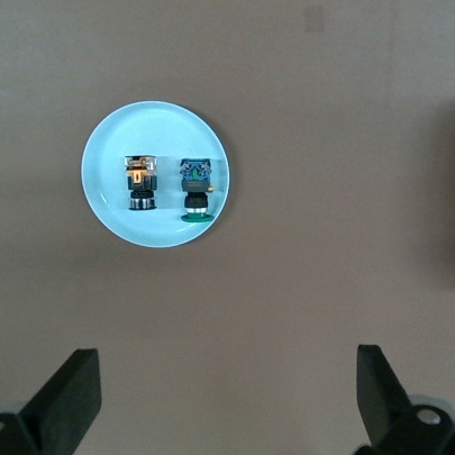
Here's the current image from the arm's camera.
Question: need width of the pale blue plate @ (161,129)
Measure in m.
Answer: It's about 0.184 metres across.

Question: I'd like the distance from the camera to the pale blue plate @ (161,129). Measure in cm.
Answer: Close to 54.6 centimetres.

